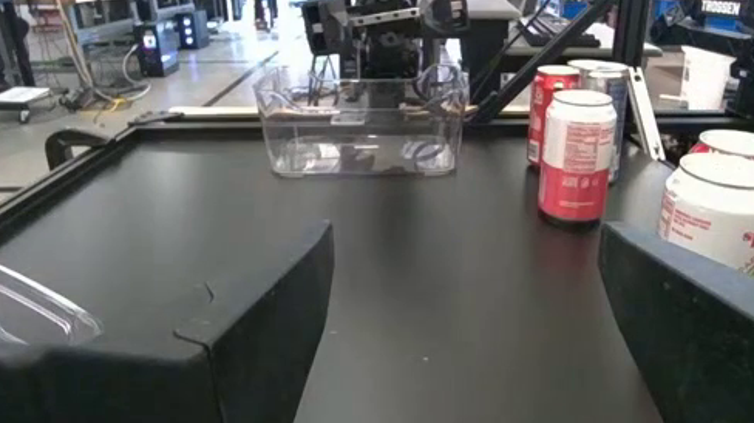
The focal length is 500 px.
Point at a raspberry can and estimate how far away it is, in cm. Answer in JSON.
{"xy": [578, 141], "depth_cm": 46.2}
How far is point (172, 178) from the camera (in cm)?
57.2
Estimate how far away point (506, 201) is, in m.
0.517
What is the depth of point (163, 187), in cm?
54.8
